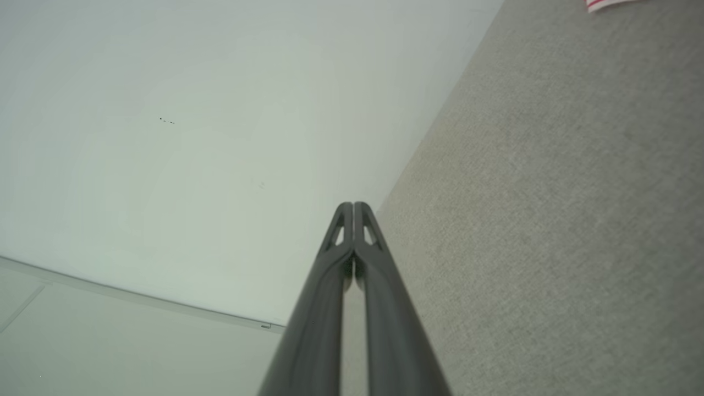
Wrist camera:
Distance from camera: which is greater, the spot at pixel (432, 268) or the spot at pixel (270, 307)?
The spot at pixel (270, 307) sits farther back.
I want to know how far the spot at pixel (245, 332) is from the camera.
Looks like 1.068m.
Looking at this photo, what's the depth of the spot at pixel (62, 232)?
0.813m from the camera.
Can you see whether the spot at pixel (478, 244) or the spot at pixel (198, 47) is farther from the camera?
The spot at pixel (198, 47) is more distant.
